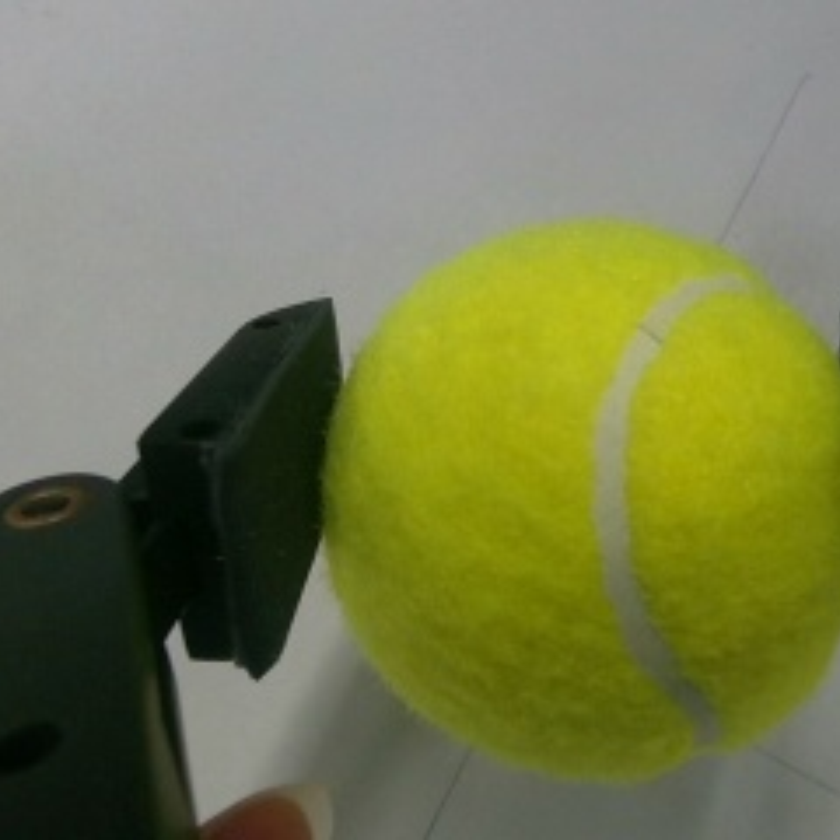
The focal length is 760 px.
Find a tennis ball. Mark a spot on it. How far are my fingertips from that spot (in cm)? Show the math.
Where the fingertips would meet: at (572, 387), depth ≈ 10.8 cm
Tennis ball: at (603, 474), depth ≈ 5.9 cm
Ahead = object depth − fingertip depth = 5.9 − 10.8 = -4.9 cm
Right of the fingertips ≈ 0.0 cm
Down from the fingertips ≈ 0.9 cm
Distance = √(ahead² + right² + down²) = √((-4.9)² + 0.0² + 0.9²) = 5.0 cm
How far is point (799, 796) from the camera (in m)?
0.148
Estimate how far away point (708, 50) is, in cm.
23.3
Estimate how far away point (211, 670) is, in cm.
13.6
